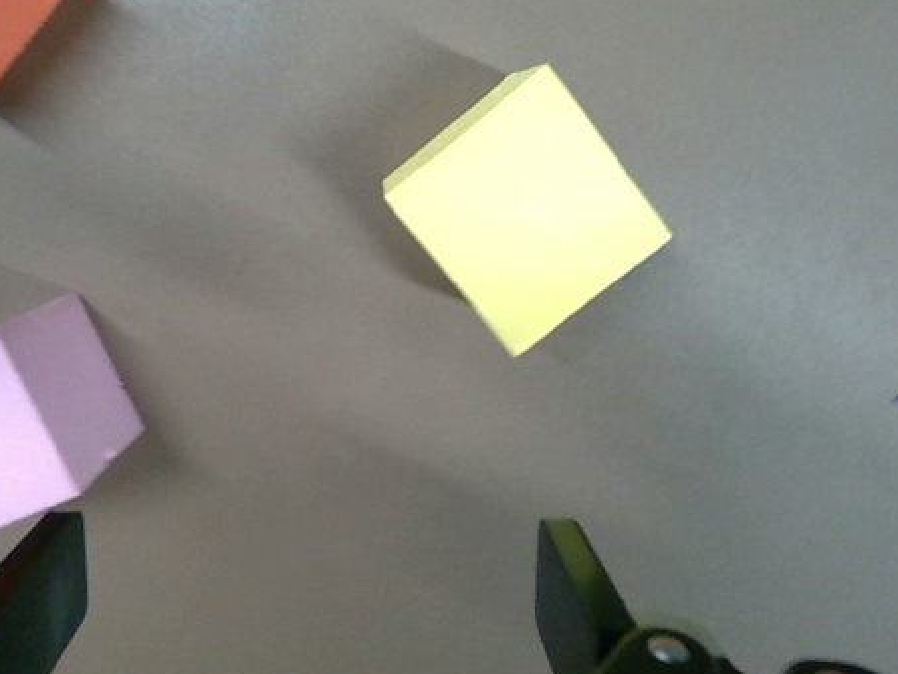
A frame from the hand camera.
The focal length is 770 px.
Exchanging the pink block @ (0,427) with the yellow block @ (520,201), does the yellow block @ (520,201) travel toward the image's right or left side?
Answer:
left
Treated as a south-up map, would the pink block @ (0,427) lie to the north of the yellow block @ (520,201)?
Answer:
yes
Which has fewer pixel columns between it and the image's right edge: the pink block @ (0,427) or the yellow block @ (520,201)?
Answer:
the yellow block
Rejecting the object shown higher in the frame, which of the yellow block @ (520,201) or the pink block @ (0,427) would be chosen?
Answer:
the pink block
